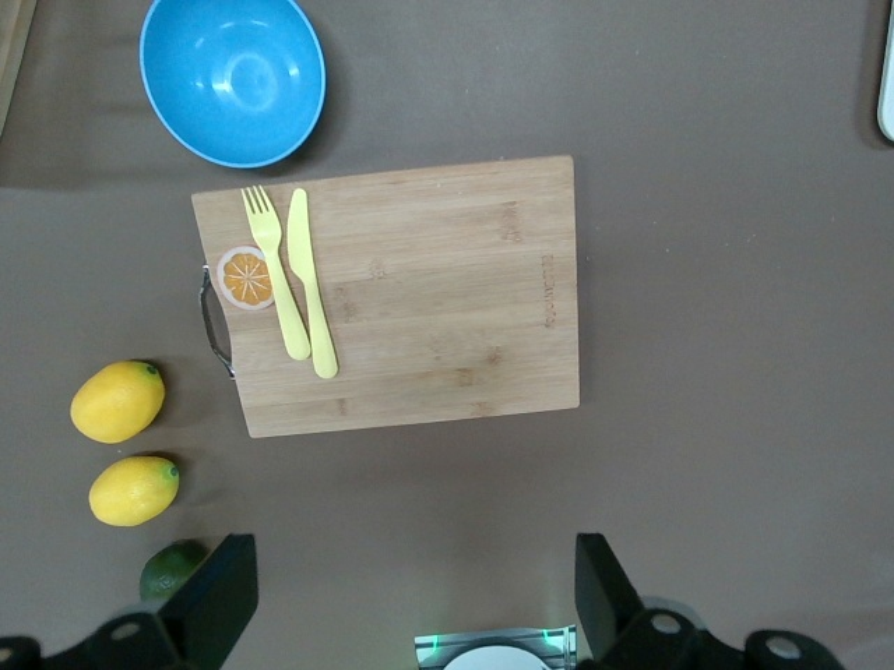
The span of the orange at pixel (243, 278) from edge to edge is 47 millimeters.
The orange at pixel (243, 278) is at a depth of 478 millimeters.
